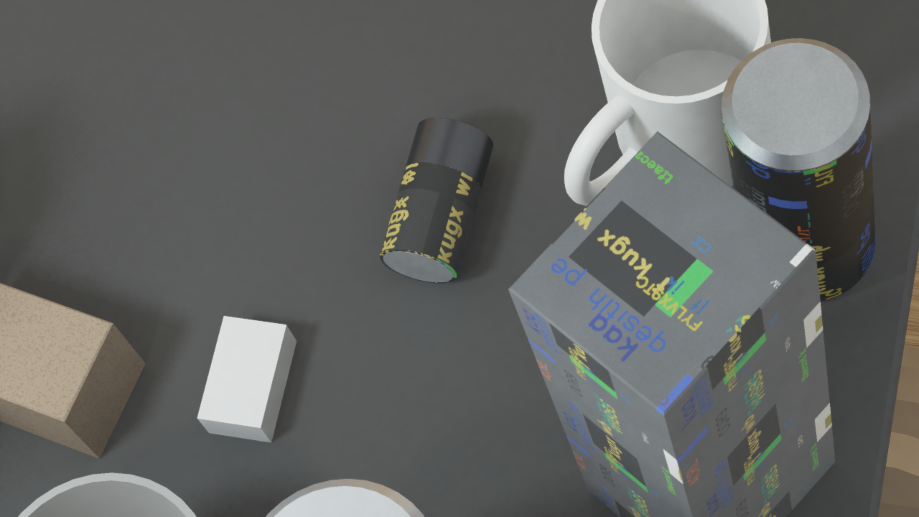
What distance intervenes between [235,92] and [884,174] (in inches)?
11.15

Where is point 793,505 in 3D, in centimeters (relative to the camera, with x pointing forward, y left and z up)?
(95.1, -13.0, -9.6)

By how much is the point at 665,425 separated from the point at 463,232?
25.4cm

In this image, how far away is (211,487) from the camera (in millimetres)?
999

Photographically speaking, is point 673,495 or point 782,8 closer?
point 673,495

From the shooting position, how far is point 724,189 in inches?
30.67

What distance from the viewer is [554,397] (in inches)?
34.11

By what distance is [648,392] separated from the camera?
75.6 centimetres

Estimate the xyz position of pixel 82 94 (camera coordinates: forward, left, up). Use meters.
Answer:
(1.083, 0.167, 0.073)

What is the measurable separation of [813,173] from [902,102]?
15.8cm

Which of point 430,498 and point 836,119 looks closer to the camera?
point 836,119

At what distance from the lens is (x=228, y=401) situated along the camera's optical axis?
99.2cm

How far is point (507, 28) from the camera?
1.059 metres

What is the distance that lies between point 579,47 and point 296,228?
0.473ft

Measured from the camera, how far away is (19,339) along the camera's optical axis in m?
0.987

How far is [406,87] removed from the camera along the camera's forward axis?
41.59 inches

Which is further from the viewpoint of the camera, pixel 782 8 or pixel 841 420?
pixel 782 8
